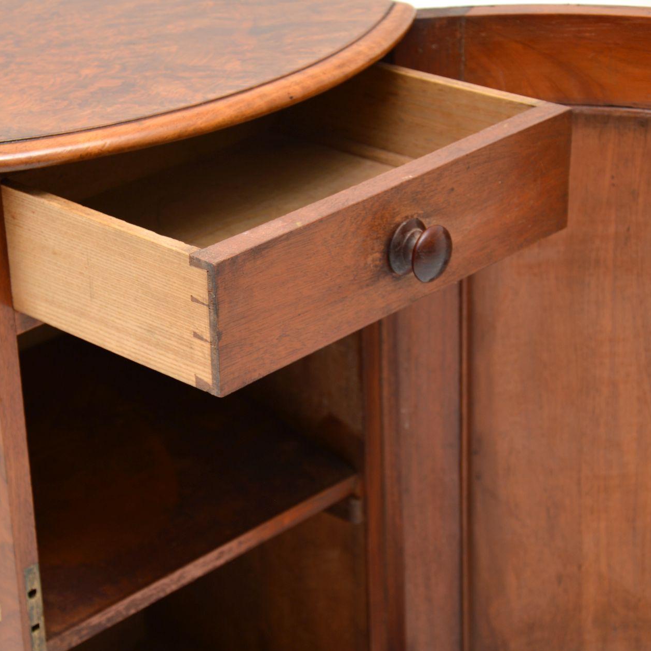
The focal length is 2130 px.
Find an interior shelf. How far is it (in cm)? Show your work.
Pixel: (153, 482)
Endpoints: (34, 491), (352, 469)
Span in pixels = sqrt((352 - 34)^2 + (491 - 469)^2) = 319 px
Real span ≈ 24.8 cm
Distance from the camera = focal length * real span / span in pixels = 2130 * 24.8 / 319 = 165.6 cm
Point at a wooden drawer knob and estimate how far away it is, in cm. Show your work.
Pixel: (420, 250)
Endpoints: (388, 246), (450, 252)
Span in pixels = sqrt((450 - 388)^2 + (252 - 246)^2) = 62 px
Real span ≈ 3.9 cm
Distance from the camera = focal length * real span / span in pixels = 2130 * 3.9 / 62 = 134.0 cm
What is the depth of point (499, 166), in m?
1.37
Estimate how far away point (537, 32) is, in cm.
156.4
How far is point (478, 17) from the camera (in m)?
1.57
